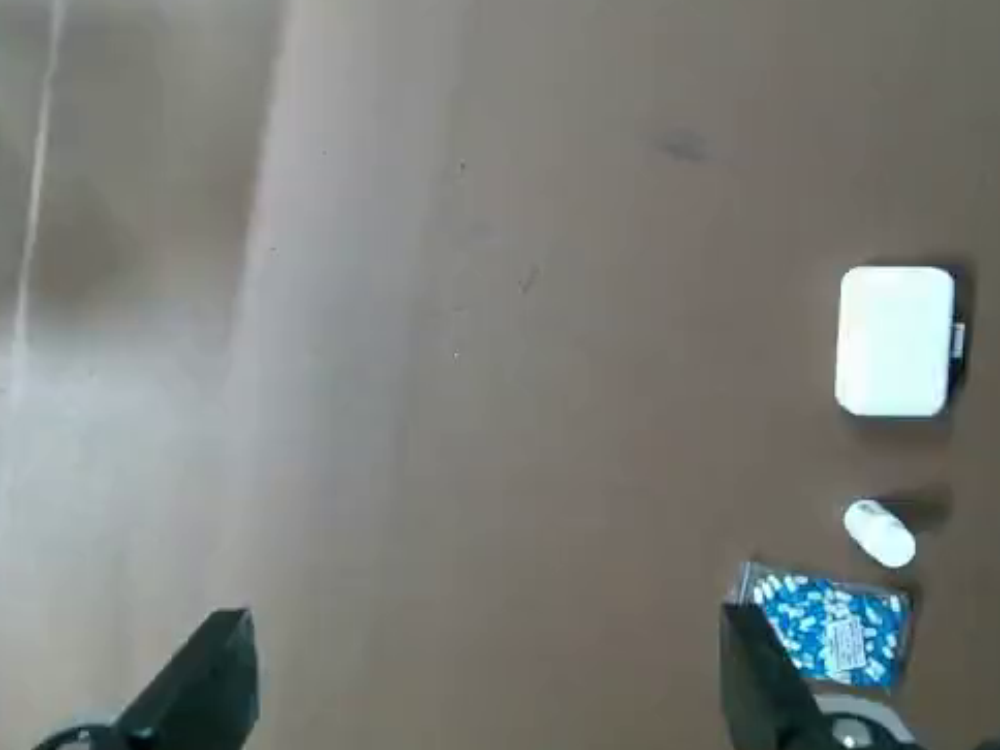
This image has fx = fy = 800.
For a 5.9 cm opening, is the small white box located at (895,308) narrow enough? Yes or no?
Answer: no
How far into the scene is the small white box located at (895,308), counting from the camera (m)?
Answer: 0.568
